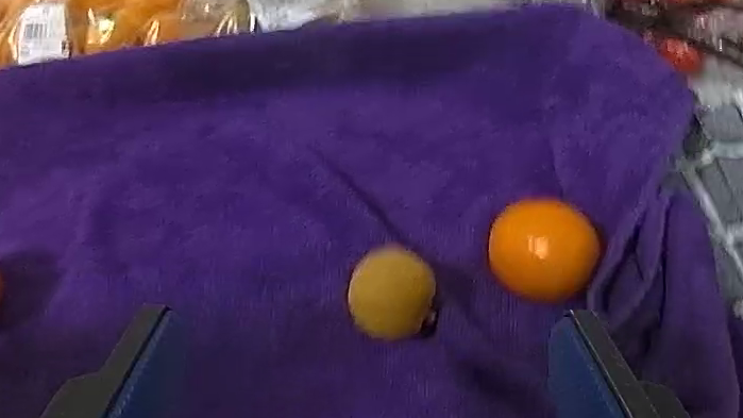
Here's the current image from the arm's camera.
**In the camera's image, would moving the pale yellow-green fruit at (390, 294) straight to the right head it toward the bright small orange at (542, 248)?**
yes

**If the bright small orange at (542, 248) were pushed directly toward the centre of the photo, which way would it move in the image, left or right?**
left

